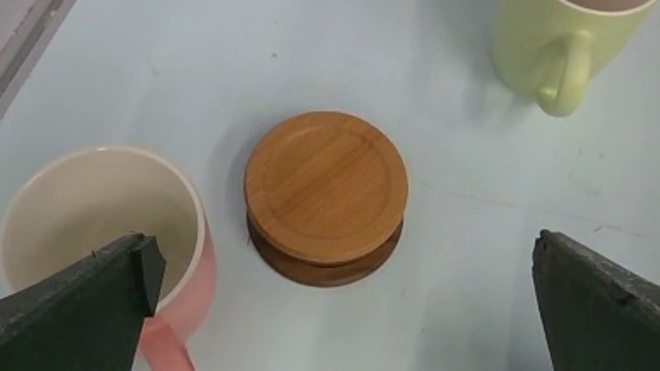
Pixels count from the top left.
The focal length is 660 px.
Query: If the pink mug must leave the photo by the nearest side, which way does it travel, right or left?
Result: left
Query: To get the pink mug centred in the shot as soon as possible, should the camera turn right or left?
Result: left
